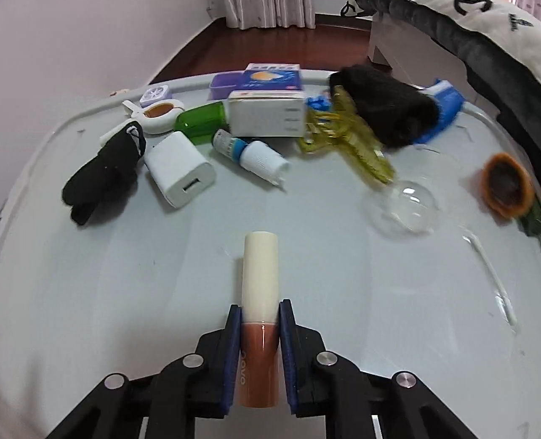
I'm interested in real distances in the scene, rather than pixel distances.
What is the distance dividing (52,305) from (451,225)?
306mm

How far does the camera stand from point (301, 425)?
98 millimetres

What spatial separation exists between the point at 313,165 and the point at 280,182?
1.25 inches

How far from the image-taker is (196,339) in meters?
0.126

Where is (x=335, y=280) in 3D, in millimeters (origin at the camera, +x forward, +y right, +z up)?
(140, 37, -34)

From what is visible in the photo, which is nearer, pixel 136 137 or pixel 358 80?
pixel 136 137

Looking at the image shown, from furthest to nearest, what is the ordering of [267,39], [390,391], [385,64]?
[267,39]
[385,64]
[390,391]

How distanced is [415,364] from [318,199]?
4.71 inches

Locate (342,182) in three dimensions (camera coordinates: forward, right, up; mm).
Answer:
(178, 51, 27)

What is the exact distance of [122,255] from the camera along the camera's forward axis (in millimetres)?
157

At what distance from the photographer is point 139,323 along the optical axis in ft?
0.432

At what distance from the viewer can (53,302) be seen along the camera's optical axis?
0.139 metres

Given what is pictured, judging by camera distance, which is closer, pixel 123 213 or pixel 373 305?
pixel 373 305

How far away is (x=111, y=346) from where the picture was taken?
0.123 meters

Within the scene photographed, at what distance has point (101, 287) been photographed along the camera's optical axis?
0.145 m

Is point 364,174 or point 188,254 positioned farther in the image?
point 364,174

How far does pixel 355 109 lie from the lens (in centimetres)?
18.3

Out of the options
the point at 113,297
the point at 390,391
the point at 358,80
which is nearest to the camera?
the point at 390,391

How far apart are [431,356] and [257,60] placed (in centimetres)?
136.0

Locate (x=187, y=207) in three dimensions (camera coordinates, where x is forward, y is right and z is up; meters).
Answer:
(0.174, -0.058, 0.009)

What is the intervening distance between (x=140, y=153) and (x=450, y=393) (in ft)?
0.876

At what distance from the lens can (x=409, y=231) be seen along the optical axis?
0.504 feet
